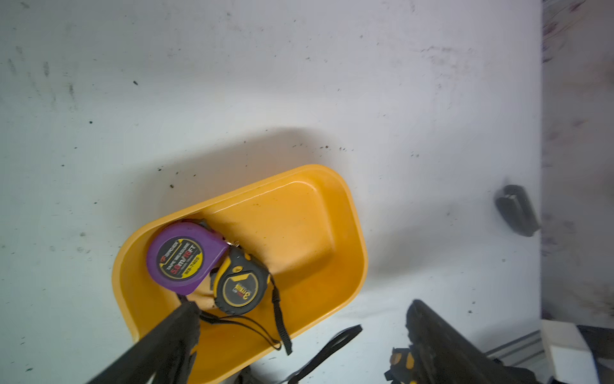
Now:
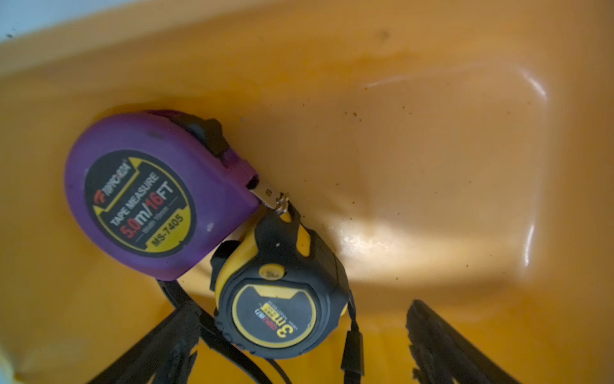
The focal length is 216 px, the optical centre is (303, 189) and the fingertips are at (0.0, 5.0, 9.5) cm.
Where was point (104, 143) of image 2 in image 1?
[167, 236]
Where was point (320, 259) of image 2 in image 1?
[255, 261]
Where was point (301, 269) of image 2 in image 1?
[248, 264]
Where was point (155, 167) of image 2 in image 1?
[188, 240]
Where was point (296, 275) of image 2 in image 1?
[246, 267]
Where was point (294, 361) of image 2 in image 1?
[253, 312]
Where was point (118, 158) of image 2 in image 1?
[173, 240]
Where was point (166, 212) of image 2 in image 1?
[192, 257]
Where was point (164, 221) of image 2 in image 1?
[191, 262]
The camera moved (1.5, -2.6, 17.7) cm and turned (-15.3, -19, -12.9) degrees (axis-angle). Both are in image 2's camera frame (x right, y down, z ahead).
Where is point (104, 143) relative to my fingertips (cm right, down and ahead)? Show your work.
Match in image 1: (167, 236)
Lens distortion: small
With the camera's turn undone = (167, 236) rotated by (15.3, 19, 12.9) degrees = (253, 156)
Disparity in x = 253 - 104 = 149 px
Pixels from centre = 253 - 303 = -50 px
Depth = (focal length * move right - pixels from centre * move ahead) / disparity = (216 * 1.5 - (-50) * 17.7) / 149 = (324 - (-885)) / 149 = 1209 / 149 = 8.1 cm
Right of the camera = (x - centre x) * depth / focal length = (104 - 303) * 8.1 / 216 = -7.5 cm
Down from the camera = (y - centre y) * depth / focal length = (143 - 189) * 8.1 / 216 = -1.7 cm
Offset = (right, down, depth) - fingertips = (-7.5, -1.7, 8.1) - (0.0, 5.0, 9.5) = (-7.5, -6.7, -1.4) cm
If I closed now, would that point be between the fingertips? no
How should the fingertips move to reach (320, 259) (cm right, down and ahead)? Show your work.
Match in image 1: (255, 261)
Lens distortion: small, but non-square pixels can throw off triangulation
Depth by eye ~ 9.9 cm
Right of the camera ~ 0.8 cm
Down from the camera ~ 3.0 cm
Offset = (right, down, depth) - fingertips = (0.8, 3.0, 9.9) - (0.0, 5.0, 9.5) = (0.8, -2.0, 0.4) cm
If I closed now, would that point be between the fingertips? maybe
